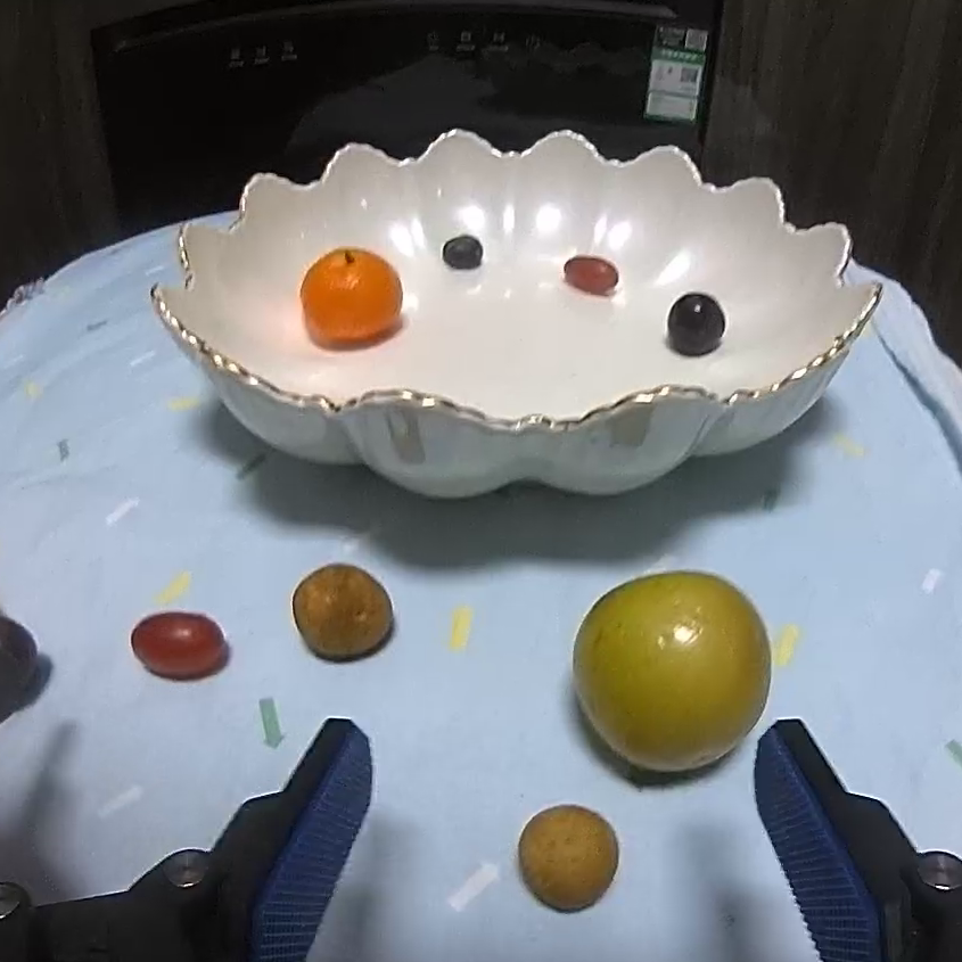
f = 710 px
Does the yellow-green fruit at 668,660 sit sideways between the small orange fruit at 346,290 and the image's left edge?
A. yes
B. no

B

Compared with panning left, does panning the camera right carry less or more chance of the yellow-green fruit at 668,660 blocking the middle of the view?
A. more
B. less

A

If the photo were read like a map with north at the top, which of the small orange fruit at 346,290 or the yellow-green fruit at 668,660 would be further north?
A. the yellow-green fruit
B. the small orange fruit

B

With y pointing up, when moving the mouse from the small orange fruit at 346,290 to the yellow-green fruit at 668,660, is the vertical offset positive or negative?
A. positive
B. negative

B

